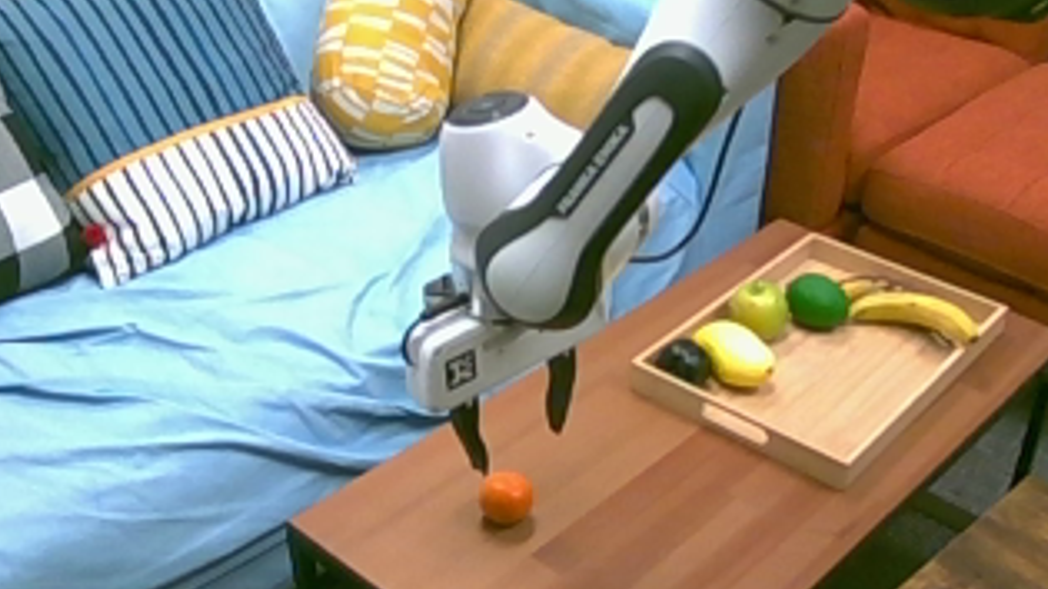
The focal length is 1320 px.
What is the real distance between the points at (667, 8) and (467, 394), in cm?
40.6
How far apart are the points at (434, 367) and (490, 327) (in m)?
0.06
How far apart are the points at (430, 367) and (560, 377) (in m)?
0.16
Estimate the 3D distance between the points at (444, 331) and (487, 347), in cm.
5.1
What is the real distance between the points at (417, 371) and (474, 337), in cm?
5.5
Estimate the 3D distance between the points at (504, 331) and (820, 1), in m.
0.42
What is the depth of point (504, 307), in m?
0.97
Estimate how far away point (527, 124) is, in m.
1.01
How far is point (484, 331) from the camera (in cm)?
111.5
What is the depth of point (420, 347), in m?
1.09
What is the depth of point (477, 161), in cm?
101.9
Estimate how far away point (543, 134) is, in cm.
101.4
